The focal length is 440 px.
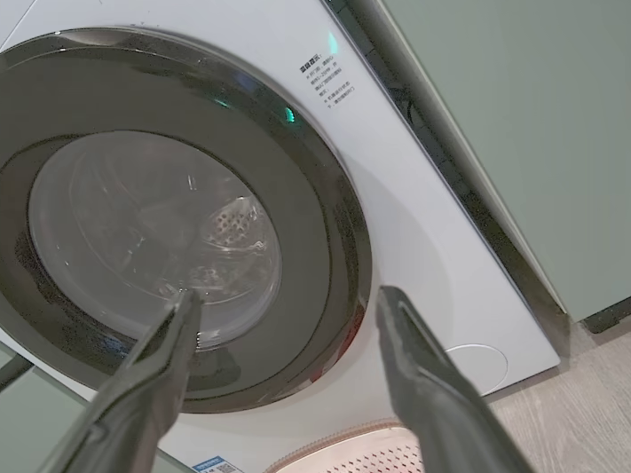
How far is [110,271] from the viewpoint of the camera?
1.797 ft

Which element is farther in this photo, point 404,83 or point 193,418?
point 193,418

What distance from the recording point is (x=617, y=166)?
1.518ft

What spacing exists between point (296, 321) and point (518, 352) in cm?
30.7

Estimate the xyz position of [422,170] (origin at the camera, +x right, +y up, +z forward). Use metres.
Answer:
(0.110, 0.066, 0.451)

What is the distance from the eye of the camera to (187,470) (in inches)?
29.36

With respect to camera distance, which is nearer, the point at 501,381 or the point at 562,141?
the point at 562,141

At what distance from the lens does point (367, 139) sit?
43.2cm

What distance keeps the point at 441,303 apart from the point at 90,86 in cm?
45.1

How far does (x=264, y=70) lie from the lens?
396 mm

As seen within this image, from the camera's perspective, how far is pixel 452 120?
1.414 ft

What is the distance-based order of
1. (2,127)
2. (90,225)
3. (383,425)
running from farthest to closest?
(383,425) → (90,225) → (2,127)

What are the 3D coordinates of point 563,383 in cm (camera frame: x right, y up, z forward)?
(34.0, -20.3, 61.5)

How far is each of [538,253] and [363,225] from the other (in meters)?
0.226

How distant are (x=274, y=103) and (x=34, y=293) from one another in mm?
398

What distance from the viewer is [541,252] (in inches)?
20.21

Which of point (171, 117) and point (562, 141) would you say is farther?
point (562, 141)

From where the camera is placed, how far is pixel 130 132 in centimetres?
43.0

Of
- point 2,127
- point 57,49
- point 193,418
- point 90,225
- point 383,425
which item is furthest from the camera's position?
point 193,418

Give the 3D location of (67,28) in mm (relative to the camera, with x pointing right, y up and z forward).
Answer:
(-217, 183, 360)

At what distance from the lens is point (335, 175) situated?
0.404 meters

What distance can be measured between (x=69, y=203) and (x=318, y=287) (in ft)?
1.008

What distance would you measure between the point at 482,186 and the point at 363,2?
228mm
